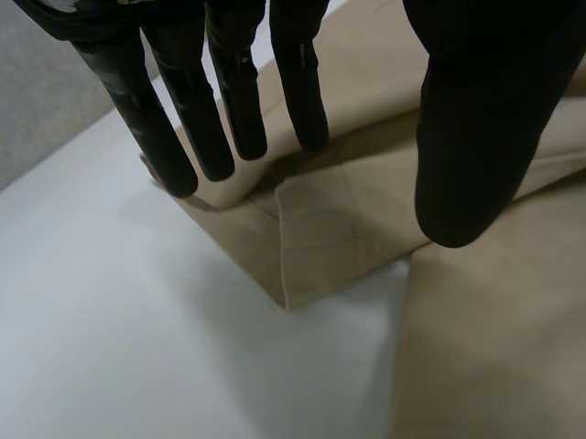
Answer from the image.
Input: From where this photo was taken, how far away is point (14, 251)?
Output: Depth: 0.367 m.
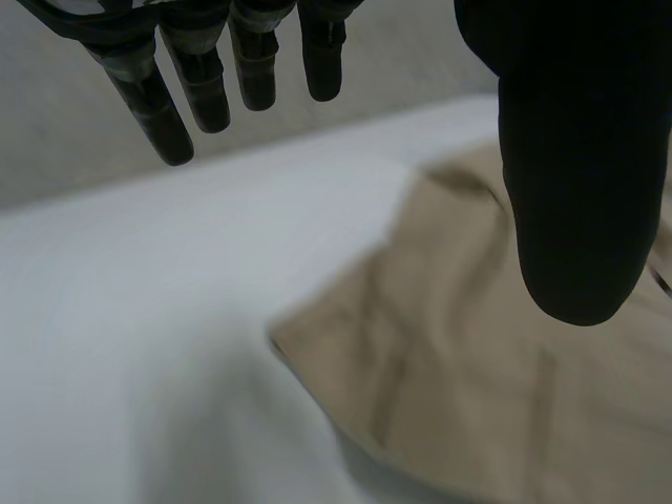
Input: From where this photo was taken, how far away is point (87, 110)?
Output: Depth: 0.588 m.
